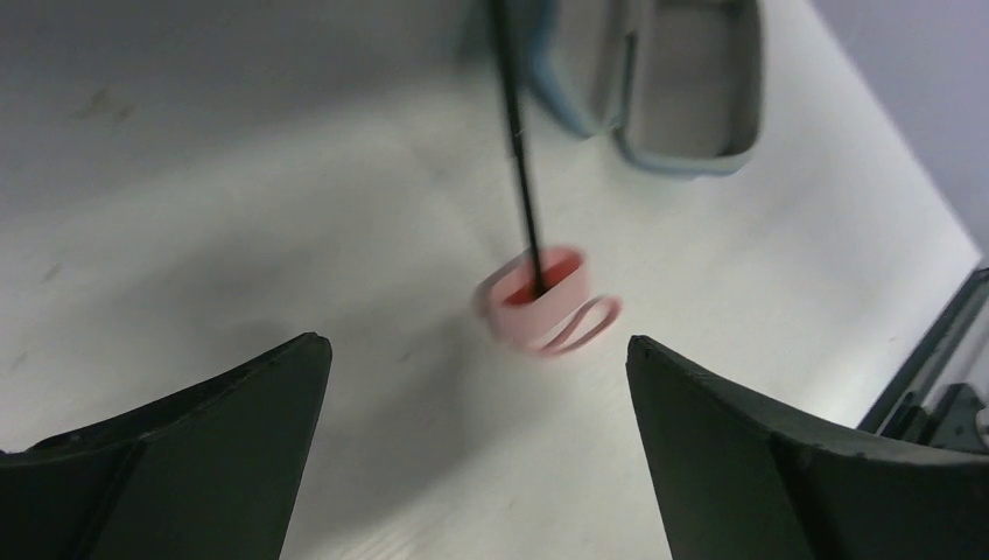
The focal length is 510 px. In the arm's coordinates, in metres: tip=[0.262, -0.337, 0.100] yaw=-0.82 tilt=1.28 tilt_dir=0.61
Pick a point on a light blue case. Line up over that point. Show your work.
Light blue case: pixel (647, 64)
Where the gripper would land: (399, 388)
Offset right in the image ≈ 0.159 m
Offset up in the image ≈ 0.240 m
Image right, in the arm's axes = (cos(yaw), sin(yaw)) = (cos(-0.82), sin(-0.82)) = (0.682, -0.731)
Image up, in the arm's axes = (-sin(yaw), cos(yaw)) = (0.731, 0.682)
Move = offset right × image right + offset up × image up = 0.159 × (0.682, -0.731) + 0.240 × (0.731, 0.682) = (0.284, 0.047) m
Target = tip + move = (0.262, -0.337) + (0.284, 0.047) = (0.546, -0.290) m
Distance to move = √(0.284² + 0.047²) = 0.288 m
Lined up before the move (within 0.02 m)? 0.288 ≥ 0.02, so no
